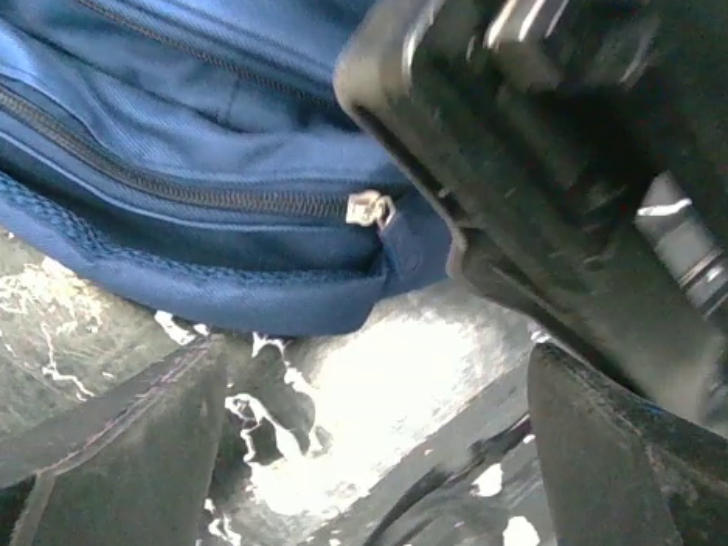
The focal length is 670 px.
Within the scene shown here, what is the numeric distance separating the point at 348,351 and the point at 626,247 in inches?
7.16

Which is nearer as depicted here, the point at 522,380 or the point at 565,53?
the point at 565,53

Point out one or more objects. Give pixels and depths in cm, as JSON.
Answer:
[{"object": "student bag", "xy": [142, 86], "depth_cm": 20.2}]

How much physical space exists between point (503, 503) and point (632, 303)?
0.202m

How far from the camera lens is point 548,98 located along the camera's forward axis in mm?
87

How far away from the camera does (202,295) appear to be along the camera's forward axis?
8.10 inches

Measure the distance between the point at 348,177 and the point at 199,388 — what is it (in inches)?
3.54

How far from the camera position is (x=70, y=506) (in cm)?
7.8

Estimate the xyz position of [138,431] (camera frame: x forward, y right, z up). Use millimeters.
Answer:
(99, -33, -23)

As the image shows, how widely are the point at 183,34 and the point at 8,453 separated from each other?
0.132m

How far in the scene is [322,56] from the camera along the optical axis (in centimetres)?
19.2

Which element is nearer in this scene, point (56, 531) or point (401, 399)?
point (56, 531)

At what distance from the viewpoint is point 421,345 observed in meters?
0.285

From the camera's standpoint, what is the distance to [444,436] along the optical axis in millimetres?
285

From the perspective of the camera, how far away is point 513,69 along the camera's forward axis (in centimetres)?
8.1

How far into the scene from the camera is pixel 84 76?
20.1cm

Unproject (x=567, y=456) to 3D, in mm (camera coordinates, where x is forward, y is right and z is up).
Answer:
(117, 36, -33)

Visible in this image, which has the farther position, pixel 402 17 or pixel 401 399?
pixel 401 399
